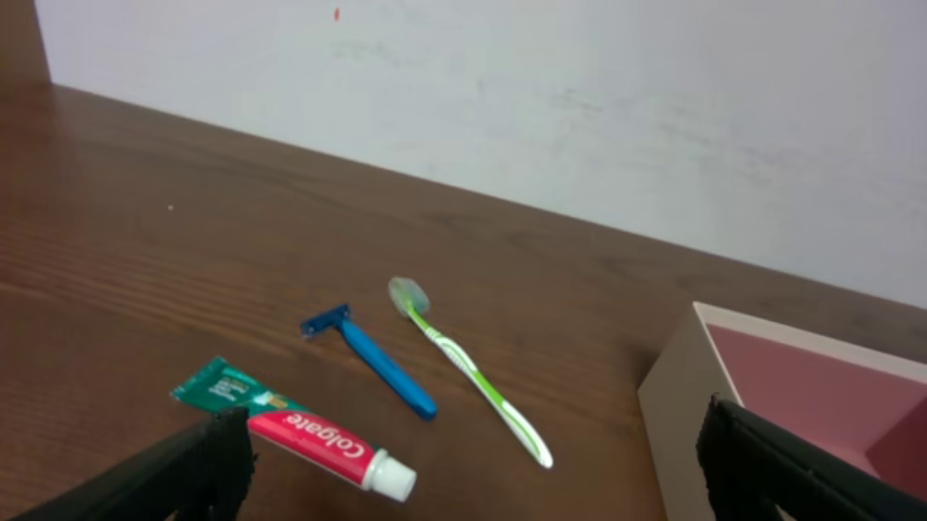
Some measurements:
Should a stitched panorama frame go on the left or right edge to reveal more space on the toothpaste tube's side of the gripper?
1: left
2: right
1
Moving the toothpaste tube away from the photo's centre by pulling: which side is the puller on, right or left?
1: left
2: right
1
